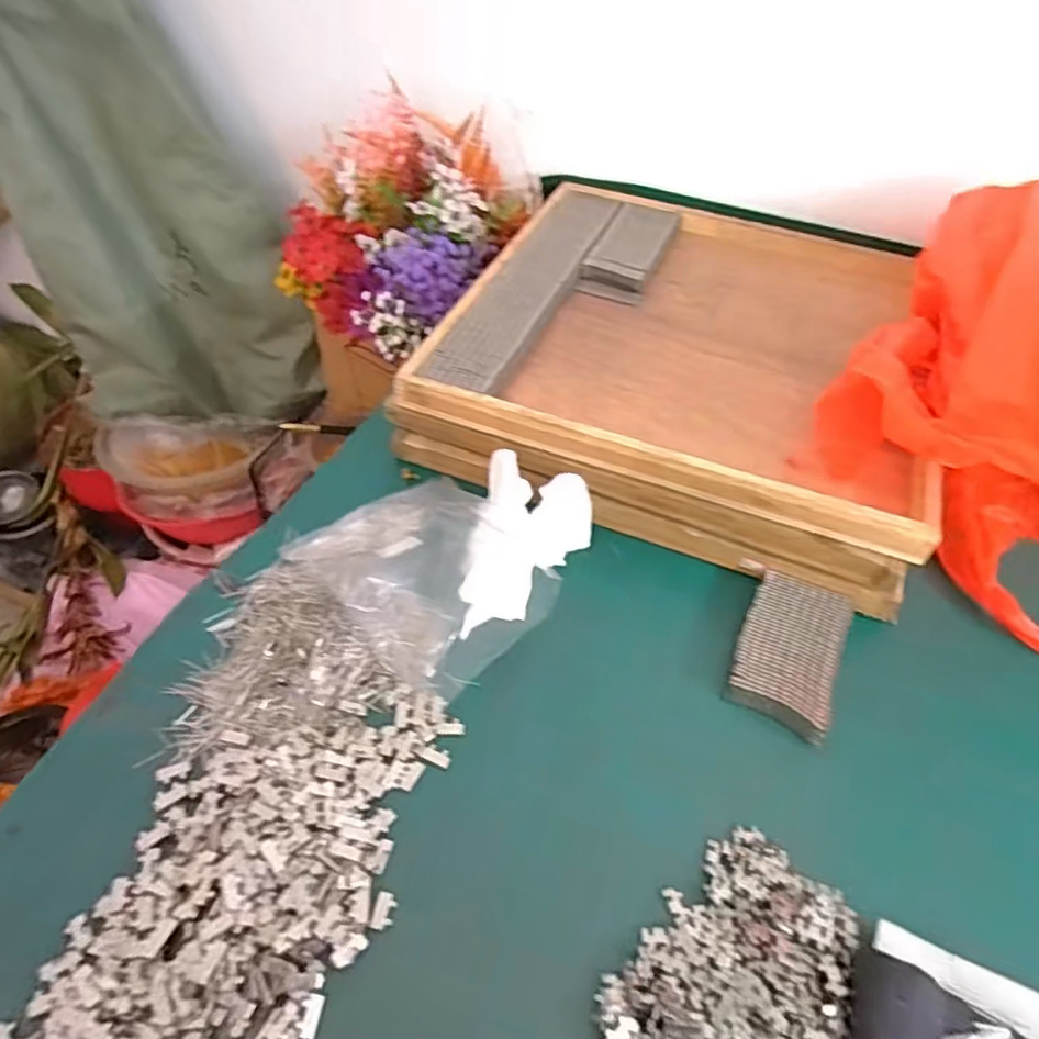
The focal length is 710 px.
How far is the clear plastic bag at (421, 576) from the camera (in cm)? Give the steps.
Edge pixels: (359, 507), (504, 653)
Real size ~ 14.7 cm
Apparent size = sqrt((504 - 359)**2 + (653 - 507)**2) = 206 px
Depth = focal length * real size / apparent size = 710 * 14.7 / 206 = 50.7 cm
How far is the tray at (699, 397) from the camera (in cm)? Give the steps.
Edge pixels: (394, 379), (938, 497)
Real size ~ 49.0 cm
Apparent size = sqrt((938 - 394)**2 + (497 - 379)**2) = 557 px
Depth = focal length * real size / apparent size = 710 * 49.0 / 557 = 62.5 cm
